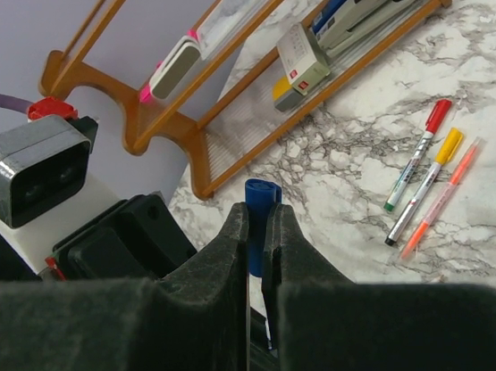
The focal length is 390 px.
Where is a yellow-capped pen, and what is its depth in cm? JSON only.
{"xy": [454, 137], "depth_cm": 40.9}
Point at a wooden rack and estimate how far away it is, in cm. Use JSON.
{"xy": [220, 146], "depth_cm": 74.0}
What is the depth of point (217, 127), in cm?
77.4
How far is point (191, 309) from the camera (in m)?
0.044
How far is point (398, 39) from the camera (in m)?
0.528
